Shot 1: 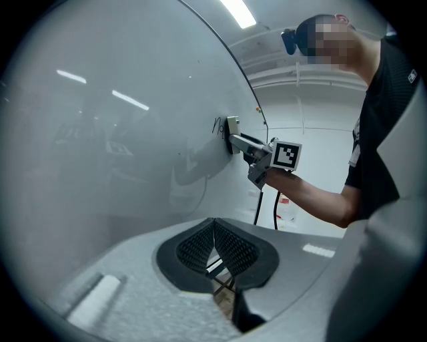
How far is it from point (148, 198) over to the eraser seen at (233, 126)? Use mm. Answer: ~264 millimeters.
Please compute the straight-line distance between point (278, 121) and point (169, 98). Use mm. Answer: ~1886 millimeters.
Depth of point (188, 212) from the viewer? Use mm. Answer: ~213 millimeters.
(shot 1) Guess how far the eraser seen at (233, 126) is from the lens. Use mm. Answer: ~266 millimeters.
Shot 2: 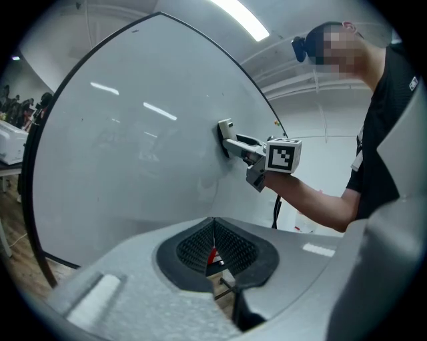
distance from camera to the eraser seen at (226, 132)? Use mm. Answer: ~268 millimeters.
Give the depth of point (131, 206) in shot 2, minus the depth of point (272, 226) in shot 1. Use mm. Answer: -892 millimeters.
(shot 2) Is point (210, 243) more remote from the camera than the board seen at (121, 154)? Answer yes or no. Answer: No.
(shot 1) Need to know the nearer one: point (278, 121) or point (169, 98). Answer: Point (169, 98).
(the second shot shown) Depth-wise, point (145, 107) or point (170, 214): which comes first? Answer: Point (145, 107).
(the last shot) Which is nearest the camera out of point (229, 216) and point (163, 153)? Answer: Point (163, 153).
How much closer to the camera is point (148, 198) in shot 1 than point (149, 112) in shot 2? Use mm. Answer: 41 millimeters.
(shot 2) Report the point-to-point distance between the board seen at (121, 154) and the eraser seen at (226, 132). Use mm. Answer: ~258 millimeters.
